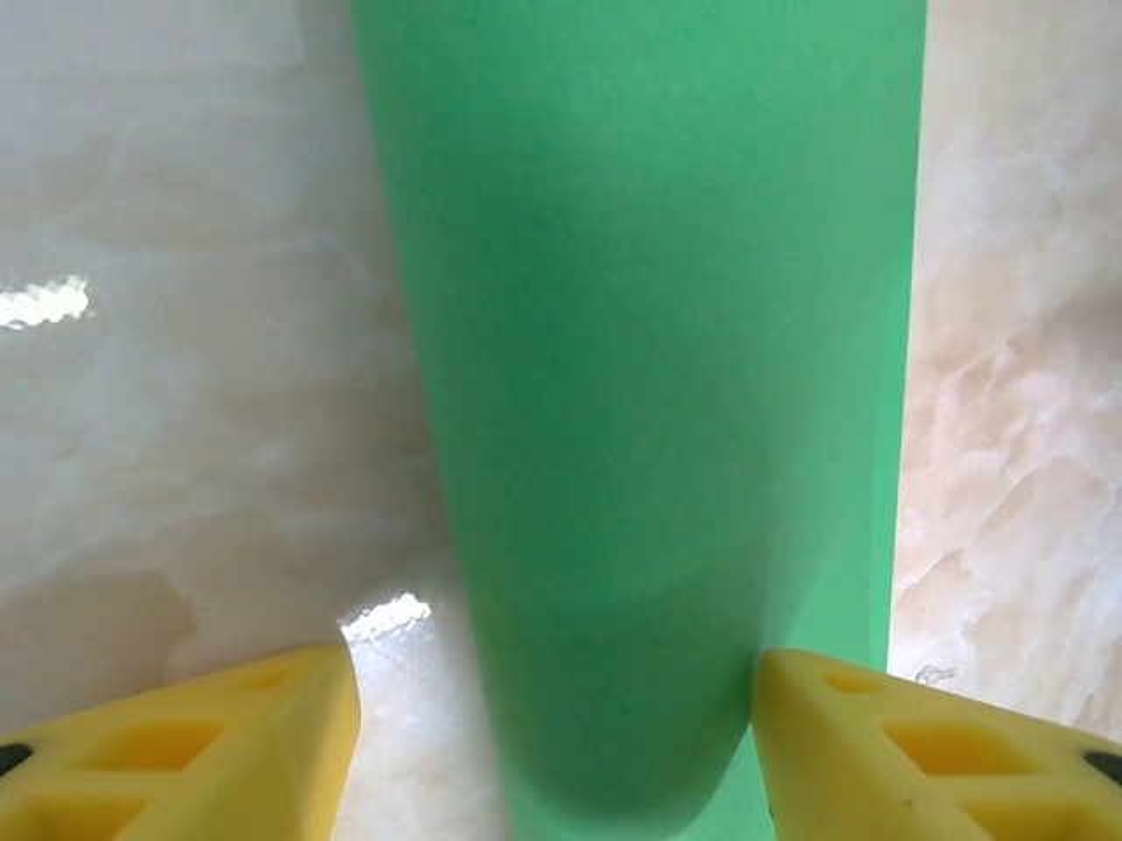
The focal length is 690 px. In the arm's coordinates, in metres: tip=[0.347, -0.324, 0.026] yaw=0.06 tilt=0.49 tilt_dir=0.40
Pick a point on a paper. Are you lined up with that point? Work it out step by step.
Paper: at (651, 351)
Spot straight below the gripper: (554, 676)
Gap right in the picture ≈ 0.012 m
Gap up in the picture ≈ 0.044 m
Picture right, in the arm's axes = (cos(yaw), sin(yaw)) = (cos(0.06), sin(0.06)) = (0.998, 0.060)
Picture up, in the arm's axes = (-sin(yaw), cos(yaw)) = (-0.060, 0.998)
Move = gap right × picture right + gap up × picture up = 0.012 × (0.998, 0.060) + 0.044 × (-0.060, 0.998) = (0.009, 0.045) m
Target = tip + move = (0.347, -0.324) + (0.009, 0.045) = (0.356, -0.279) m
Length of the move = √(0.009² + 0.045²) = 0.046 m
Lined up (within 0.02 m)? 0.046 ≥ 0.02, so no
